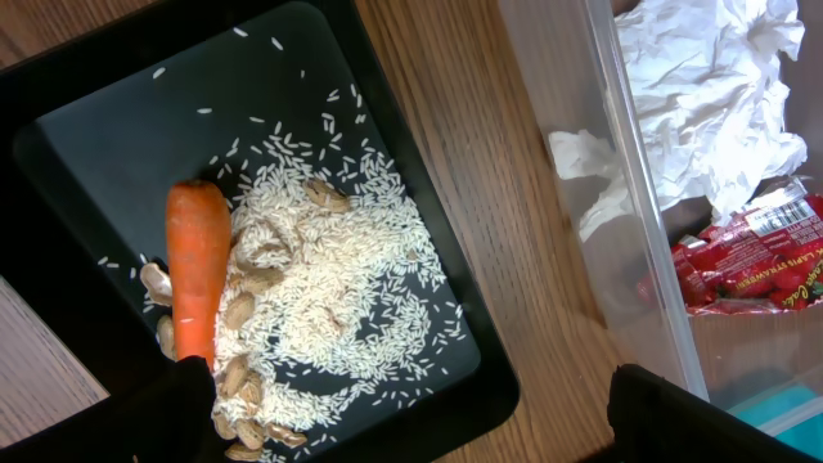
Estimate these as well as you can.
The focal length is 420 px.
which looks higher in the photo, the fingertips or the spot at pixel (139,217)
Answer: the spot at pixel (139,217)
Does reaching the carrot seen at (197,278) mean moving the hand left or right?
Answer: left
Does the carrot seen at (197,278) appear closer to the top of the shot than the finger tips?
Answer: yes
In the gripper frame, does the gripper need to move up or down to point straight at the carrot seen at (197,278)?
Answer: down
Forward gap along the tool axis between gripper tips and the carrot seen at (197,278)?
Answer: 10.5 centimetres
